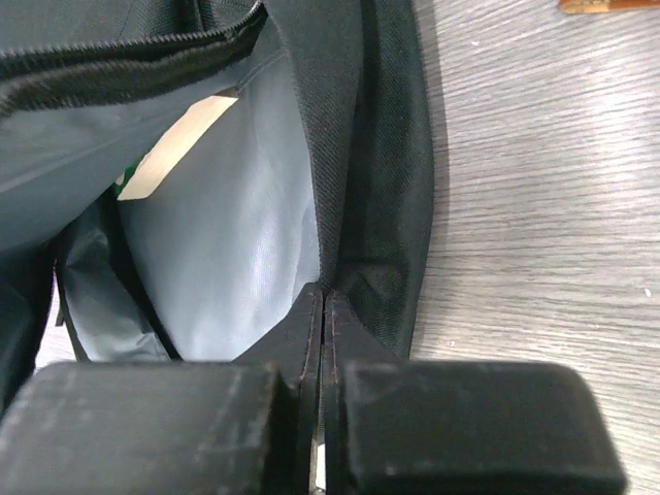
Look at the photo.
Find the distance between the spot at pixel (87,195) and the camera. Give it in m. No need to be exact.
Answer: Around 0.24 m.
Find the distance between the spot at pixel (590,30) and the camera. Give it in m. No need to be exact.
Answer: Around 0.13 m.
Find the distance between the spot at pixel (619,424) and the camera. Give it in m. No need to be exact.
Answer: Around 0.15 m.
Find the distance between the spot at pixel (189,239) and the camera. Give it in m. No need to be exact.
Answer: Around 0.26 m.
Find the distance between the spot at pixel (626,311) and the camera. Give it in m. No need to be exact.
Answer: Around 0.14 m.
Find the distance between the spot at pixel (150,287) and the camera. Give it in m. No need to be exact.
Answer: Around 0.30 m.
how far is it the spot at pixel (87,195) to the spot at pixel (590,30)
Give it in m. No need to be exact.
Answer: Around 0.26 m.
In three-dimensional space, how far apart are the spot at pixel (189,239) and the spot at pixel (619,424)? Give it in m. No need to be exact.
Answer: Around 0.24 m.
